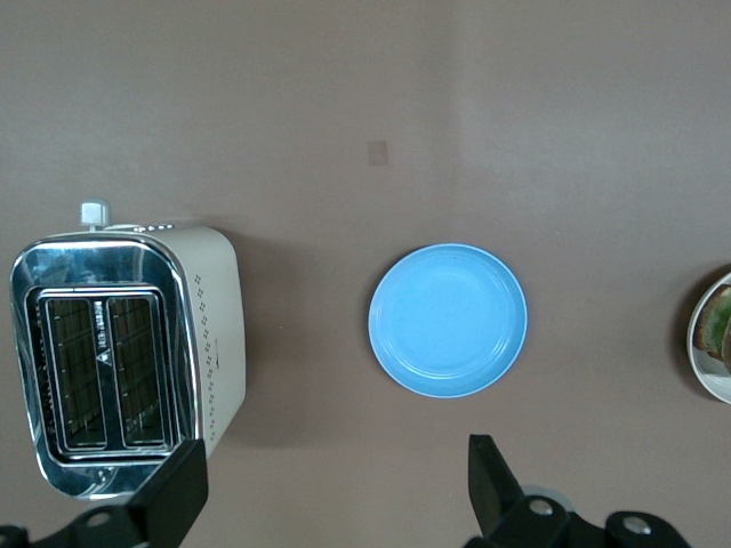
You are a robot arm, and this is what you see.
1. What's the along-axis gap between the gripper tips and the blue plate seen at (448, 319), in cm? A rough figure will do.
Still 40 cm.
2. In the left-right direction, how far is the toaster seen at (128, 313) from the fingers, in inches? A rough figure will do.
8 in left to line up with the toaster seen at (128, 313).
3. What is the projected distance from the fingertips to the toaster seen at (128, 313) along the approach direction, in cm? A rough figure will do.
About 23 cm.
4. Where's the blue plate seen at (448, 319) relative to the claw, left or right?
Right, as far as I can tell.
